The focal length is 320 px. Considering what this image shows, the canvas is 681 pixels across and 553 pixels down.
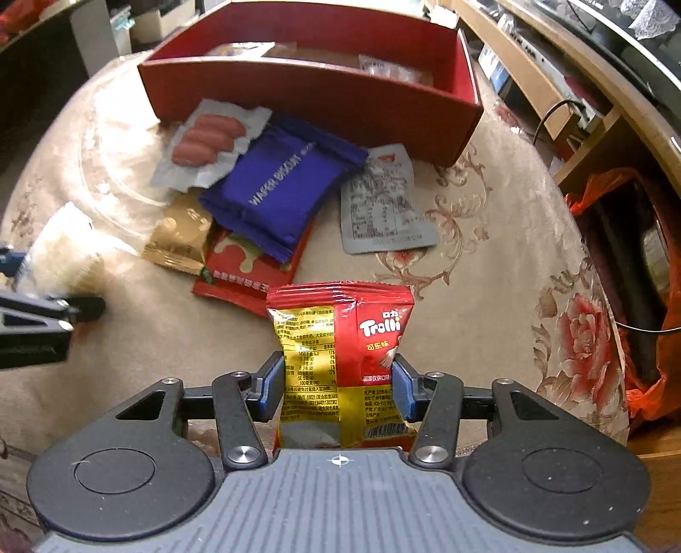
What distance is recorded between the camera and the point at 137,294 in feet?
0.572

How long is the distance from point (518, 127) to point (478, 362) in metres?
0.268

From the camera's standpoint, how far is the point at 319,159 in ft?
0.650

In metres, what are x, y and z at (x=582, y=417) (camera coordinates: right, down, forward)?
(0.180, 0.097, 0.170)

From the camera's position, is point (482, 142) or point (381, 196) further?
point (482, 142)

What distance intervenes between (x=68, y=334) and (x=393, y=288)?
162 millimetres

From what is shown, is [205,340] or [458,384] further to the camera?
[205,340]

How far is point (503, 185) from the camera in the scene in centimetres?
23.8

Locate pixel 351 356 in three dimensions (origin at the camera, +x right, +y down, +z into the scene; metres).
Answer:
(0.004, 0.028, 0.126)

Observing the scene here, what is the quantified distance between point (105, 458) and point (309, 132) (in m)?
0.220

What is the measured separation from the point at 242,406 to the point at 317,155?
6.73 inches

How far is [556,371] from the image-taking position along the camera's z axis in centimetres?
18.2

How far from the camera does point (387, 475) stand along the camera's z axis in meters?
0.051

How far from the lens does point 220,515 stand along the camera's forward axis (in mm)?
38

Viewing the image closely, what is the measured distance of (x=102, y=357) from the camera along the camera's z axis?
155 mm

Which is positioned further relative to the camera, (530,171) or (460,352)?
(530,171)

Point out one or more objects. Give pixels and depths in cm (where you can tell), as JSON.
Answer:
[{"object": "grey sachet", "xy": [385, 209], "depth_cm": 20.4}, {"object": "orange plastic bag", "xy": [639, 298]}]

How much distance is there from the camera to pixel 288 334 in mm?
134
